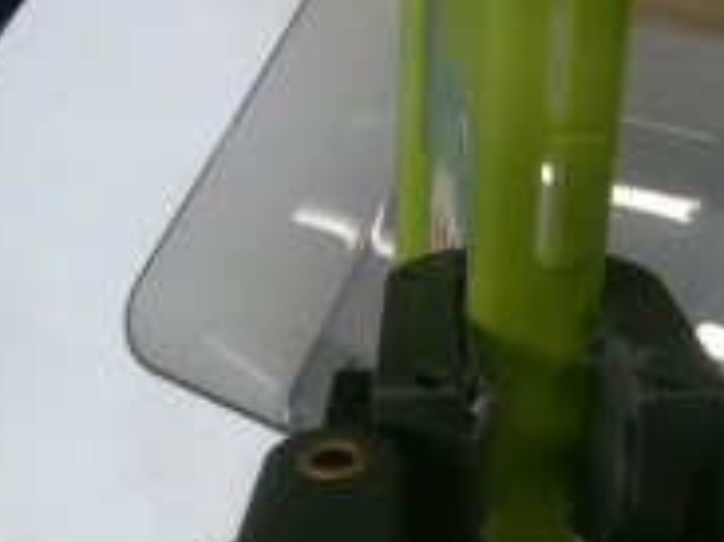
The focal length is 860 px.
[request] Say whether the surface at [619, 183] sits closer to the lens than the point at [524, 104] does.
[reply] No.
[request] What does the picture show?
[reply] A blurry close-up of a shiny lime-green object between dark gripper parts, with a clear grey-tinted plastic piece behind it on a white surface.
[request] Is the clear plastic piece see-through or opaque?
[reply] See-through
